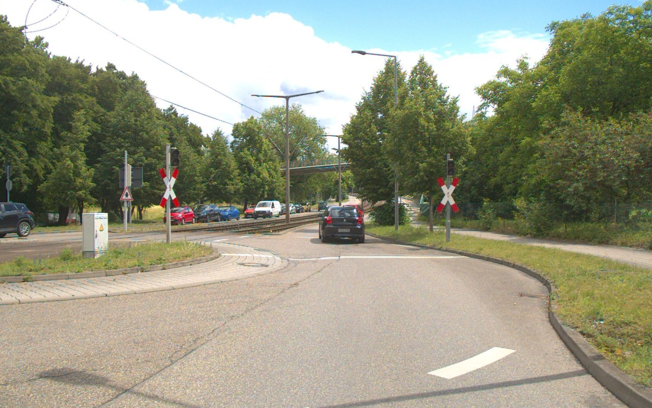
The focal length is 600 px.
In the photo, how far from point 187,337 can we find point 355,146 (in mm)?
28840

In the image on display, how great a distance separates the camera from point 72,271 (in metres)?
11.7

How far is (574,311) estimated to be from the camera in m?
8.25

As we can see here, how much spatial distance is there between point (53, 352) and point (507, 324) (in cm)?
561

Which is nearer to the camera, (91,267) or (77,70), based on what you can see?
(91,267)

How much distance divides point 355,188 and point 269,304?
2671cm

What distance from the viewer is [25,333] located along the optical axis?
23.1 feet

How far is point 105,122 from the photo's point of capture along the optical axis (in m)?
53.2

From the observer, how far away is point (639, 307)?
26.1 ft

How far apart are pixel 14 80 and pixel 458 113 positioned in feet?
109

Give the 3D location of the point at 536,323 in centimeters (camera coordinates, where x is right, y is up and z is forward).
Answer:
(290, -156, 828)

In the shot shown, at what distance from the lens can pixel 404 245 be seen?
22.8 metres

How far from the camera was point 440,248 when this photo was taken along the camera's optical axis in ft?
70.6

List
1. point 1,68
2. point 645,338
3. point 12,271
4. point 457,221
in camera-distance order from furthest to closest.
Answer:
point 1,68 > point 457,221 > point 12,271 > point 645,338

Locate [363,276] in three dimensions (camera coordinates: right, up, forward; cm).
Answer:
(81, -151, 1318)

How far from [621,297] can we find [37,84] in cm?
4274

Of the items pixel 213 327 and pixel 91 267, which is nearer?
pixel 213 327

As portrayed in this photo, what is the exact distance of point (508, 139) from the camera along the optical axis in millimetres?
36705

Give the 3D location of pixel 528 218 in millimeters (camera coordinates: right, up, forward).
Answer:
(8300, -579, 24796)

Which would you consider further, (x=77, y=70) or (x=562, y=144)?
(x=77, y=70)

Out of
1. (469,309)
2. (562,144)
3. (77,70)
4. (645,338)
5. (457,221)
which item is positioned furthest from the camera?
(77,70)

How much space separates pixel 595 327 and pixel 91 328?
19.9ft

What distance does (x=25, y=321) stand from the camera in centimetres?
773
